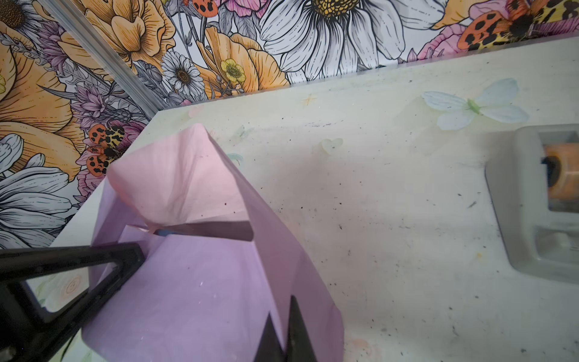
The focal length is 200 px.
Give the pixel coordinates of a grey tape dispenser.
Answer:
[539, 204]

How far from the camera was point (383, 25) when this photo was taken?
0.356 metres

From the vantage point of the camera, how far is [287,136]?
369 millimetres

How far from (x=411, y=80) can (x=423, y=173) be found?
0.601 feet

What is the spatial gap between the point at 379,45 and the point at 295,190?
315mm

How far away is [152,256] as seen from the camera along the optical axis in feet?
0.489

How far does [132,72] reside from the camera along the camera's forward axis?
611mm

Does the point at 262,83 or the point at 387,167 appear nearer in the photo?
the point at 387,167

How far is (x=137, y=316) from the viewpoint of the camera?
5.01 inches

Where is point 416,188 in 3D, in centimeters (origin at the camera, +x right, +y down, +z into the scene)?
(15.7, -0.4, 24.0)

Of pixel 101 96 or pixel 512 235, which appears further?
pixel 101 96

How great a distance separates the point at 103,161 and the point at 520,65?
903 mm

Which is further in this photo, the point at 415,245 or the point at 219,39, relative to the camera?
the point at 219,39

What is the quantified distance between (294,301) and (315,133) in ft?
0.980

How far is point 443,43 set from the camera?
1.158 ft

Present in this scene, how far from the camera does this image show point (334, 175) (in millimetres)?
289

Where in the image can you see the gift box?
(219, 231)

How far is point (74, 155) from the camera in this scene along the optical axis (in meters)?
0.529

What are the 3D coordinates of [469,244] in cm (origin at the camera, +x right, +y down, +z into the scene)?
(17.8, 4.7, 19.4)
